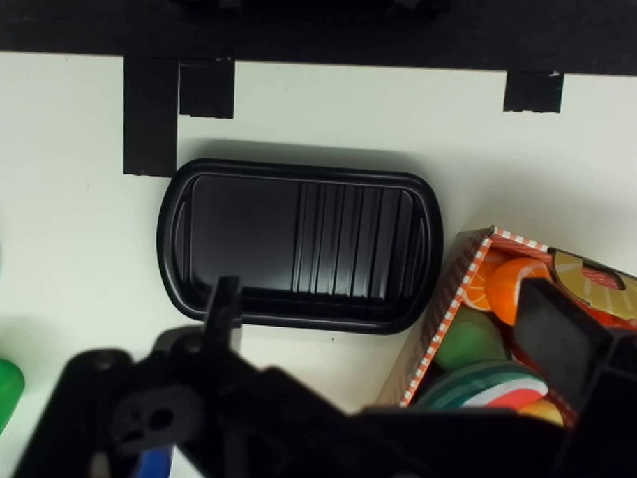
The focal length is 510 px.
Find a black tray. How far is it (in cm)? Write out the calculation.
Pixel: (248, 237)
Edges: (156, 236), (442, 257)
Apparent size = √((442 − 156)² + (257 − 236)²) = 287 px
Actual size ≈ 26.0 cm
Depth = focal length × actual size / apparent size = 510 × 26.0 / 287 = 46.2 cm
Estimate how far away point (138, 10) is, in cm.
112.6
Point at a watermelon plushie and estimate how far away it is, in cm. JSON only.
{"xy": [481, 387], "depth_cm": 40.3}
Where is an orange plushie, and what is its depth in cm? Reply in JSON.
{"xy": [502, 293], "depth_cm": 40.3}
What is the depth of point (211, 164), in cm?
45.2
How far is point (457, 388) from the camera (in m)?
0.41
